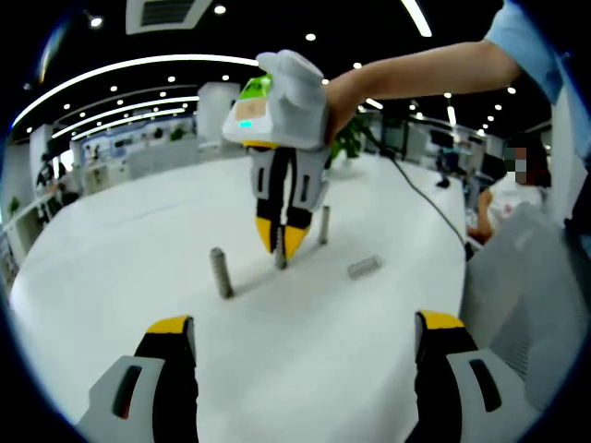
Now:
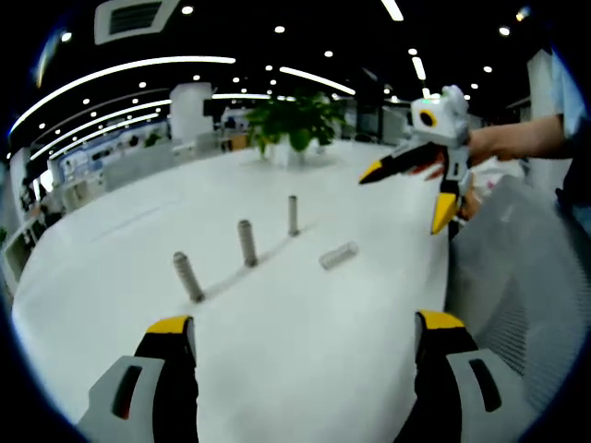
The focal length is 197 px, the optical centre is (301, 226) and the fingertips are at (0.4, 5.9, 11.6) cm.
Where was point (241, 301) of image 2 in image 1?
[271, 301]
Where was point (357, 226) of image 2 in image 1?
[384, 240]
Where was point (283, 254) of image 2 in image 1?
[313, 260]
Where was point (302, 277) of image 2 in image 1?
[330, 284]
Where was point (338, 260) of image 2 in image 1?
[364, 271]
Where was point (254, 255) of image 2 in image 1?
[285, 258]
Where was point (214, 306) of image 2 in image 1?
[242, 304]
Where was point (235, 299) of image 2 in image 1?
[265, 299]
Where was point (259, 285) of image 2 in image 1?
[287, 288]
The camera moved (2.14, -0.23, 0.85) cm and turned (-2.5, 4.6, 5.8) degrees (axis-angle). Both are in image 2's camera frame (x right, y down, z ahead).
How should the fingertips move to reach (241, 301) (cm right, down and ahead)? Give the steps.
Match in image 1: (271, 301)
Lens distortion: too large to triangulate
Depth by eye ≈ 18.0 cm
Right of the camera ≈ -6.0 cm
Down from the camera ≈ 7.5 cm
Offset = (right, down, depth) − fingertips = (-6.0, 7.5, 18.0) − (0.4, 5.9, 11.6) = (-6.4, 1.6, 6.4) cm
Is that point where the fingertips would close? no
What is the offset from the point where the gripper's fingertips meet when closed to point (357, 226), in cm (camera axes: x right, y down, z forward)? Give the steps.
Match in image 1: (384, 240)
Lens distortion: small
With the camera's turn undone = (384, 240) rotated by (2.5, -4.6, -5.8) degrees = (366, 224)
Disparity in x = 366 − 357 = 9 px, too small to triangulate
Depth by eye ≈ 31.0 cm
Right of the camera ≈ 9.1 cm
Down from the camera ≈ 0.0 cm
Offset = (right, down, depth) − fingertips = (9.1, 0.0, 31.0) − (0.4, 5.9, 11.6) = (8.7, -5.9, 19.4) cm
Is that point where the fingertips would close? no
